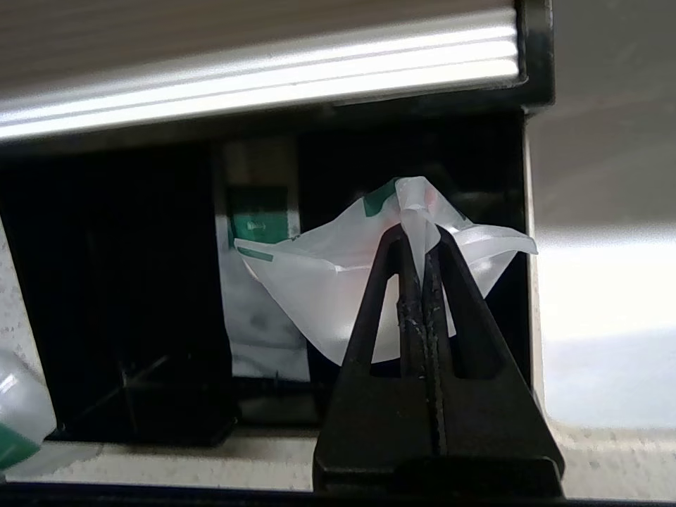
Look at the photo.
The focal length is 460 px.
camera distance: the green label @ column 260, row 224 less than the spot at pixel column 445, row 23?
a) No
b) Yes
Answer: a
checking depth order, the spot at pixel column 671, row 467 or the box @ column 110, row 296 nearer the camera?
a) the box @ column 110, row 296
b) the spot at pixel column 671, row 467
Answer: b
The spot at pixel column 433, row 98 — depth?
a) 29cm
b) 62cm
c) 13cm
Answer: c
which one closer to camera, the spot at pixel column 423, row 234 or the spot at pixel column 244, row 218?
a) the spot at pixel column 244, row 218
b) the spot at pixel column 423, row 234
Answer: b
